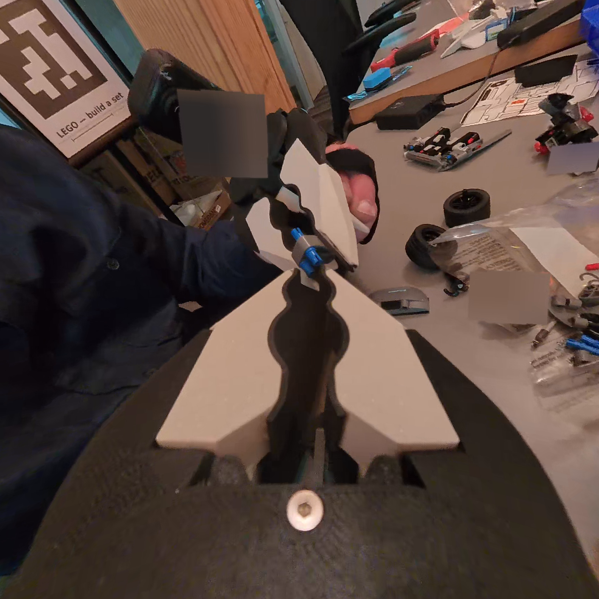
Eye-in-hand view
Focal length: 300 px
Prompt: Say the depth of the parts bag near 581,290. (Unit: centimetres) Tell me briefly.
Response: The z-distance from the camera to the parts bag near 581,290 is 21.8 cm.

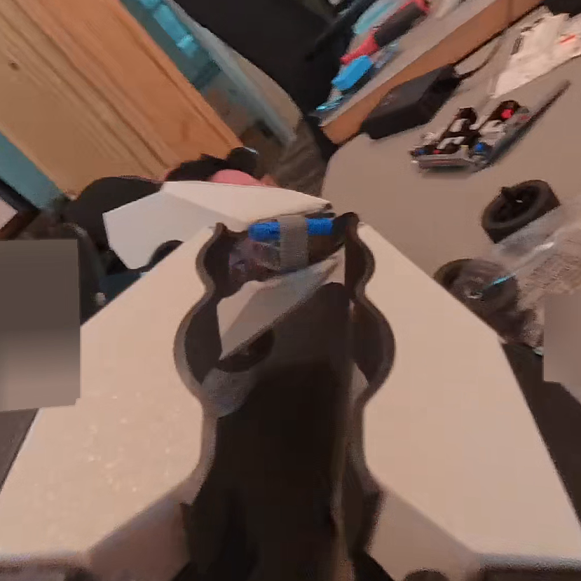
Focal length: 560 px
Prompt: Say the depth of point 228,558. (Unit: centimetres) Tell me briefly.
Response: The z-distance from the camera to point 228,558 is 27.4 cm.

